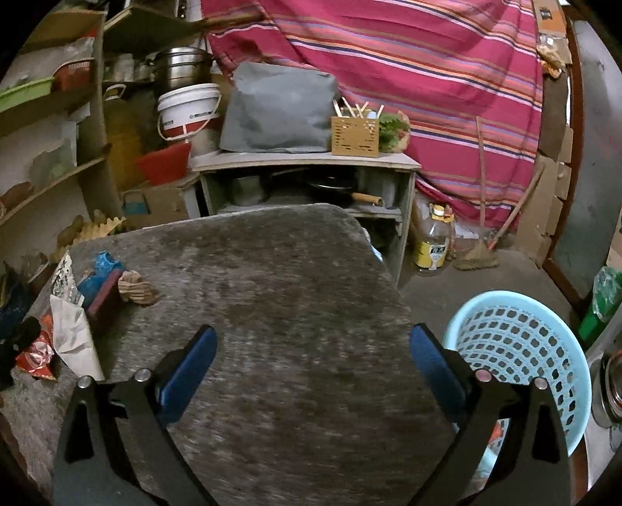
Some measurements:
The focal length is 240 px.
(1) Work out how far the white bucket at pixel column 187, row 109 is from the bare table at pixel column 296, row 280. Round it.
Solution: Somewhere around 0.91 m.
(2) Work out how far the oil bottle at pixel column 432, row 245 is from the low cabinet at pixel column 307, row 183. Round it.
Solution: Somewhere around 0.61 m.
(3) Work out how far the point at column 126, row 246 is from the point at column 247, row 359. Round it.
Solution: Somewhere around 0.38 m.
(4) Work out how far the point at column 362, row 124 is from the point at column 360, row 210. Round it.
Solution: Somewhere around 0.30 m.
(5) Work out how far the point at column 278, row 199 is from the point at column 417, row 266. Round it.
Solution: Somewhere around 0.71 m.
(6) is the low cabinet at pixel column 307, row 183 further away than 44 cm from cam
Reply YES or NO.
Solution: YES
